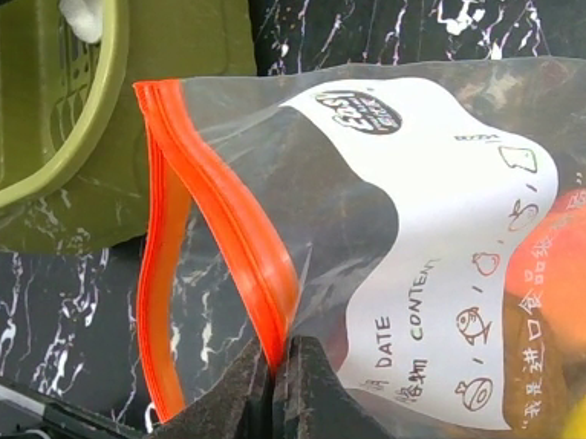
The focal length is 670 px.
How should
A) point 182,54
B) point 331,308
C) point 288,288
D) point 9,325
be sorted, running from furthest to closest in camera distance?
1. point 9,325
2. point 182,54
3. point 331,308
4. point 288,288

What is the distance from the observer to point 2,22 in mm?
612

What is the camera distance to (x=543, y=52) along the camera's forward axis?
379mm

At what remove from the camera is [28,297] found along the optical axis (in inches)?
24.59

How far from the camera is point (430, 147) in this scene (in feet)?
0.600

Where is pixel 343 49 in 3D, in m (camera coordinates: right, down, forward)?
(0.035, -0.115, 0.460)

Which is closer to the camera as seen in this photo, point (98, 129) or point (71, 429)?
point (98, 129)

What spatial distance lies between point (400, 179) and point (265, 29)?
361 millimetres

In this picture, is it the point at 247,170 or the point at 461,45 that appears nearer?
the point at 247,170

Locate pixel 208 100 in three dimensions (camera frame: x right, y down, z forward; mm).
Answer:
(-22, -31, 180)

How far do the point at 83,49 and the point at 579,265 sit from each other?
0.497m

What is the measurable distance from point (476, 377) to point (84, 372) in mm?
465

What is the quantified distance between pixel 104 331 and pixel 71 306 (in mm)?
52

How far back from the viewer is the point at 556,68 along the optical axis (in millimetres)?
360

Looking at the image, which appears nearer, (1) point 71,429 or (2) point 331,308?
(2) point 331,308

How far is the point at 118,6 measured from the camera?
34.1 cm

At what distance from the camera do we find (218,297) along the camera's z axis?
0.490 meters

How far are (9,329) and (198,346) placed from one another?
24.5 cm

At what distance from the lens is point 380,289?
157 millimetres

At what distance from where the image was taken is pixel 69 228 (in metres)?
0.436

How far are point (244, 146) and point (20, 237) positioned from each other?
1.061 feet

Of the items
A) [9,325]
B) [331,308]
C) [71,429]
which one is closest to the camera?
[331,308]

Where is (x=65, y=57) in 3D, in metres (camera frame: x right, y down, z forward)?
(-0.204, -0.144, 0.613)
